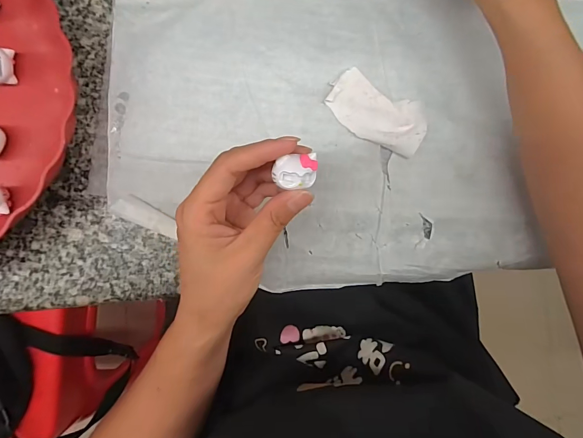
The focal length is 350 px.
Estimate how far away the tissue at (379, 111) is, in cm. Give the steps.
Edge pixels: (331, 88), (423, 138)
Real size ≈ 8.5 cm
Size in pixels = sqrt((423 - 331)^2 + (138 - 88)^2) = 105 px
Distance from the camera = focal length * real size / size in pixels = 350 * 8.5 / 105 = 28.3 cm
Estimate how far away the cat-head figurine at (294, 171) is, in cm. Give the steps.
Edge pixels: (271, 171), (317, 171)
Real size ≈ 2.6 cm
Size in pixels = 317 - 271 = 46 px
Distance from the camera = focal length * real size / size in pixels = 350 * 2.6 / 46 = 19.8 cm
